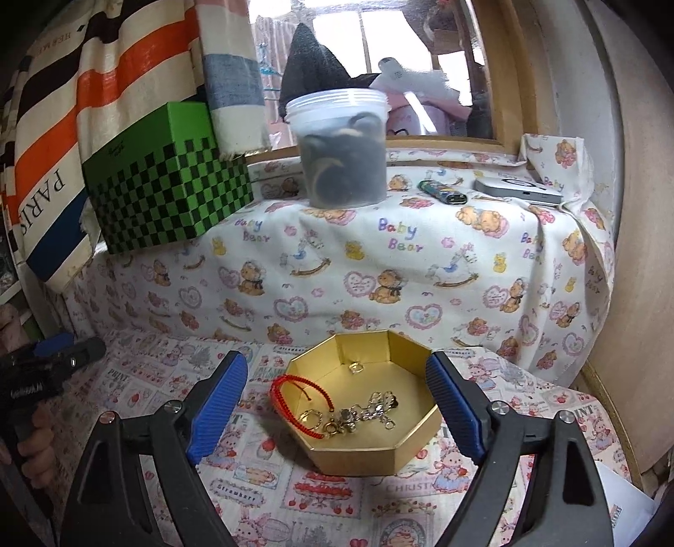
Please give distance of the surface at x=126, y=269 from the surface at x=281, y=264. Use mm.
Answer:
245
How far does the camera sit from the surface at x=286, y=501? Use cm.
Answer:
12.8
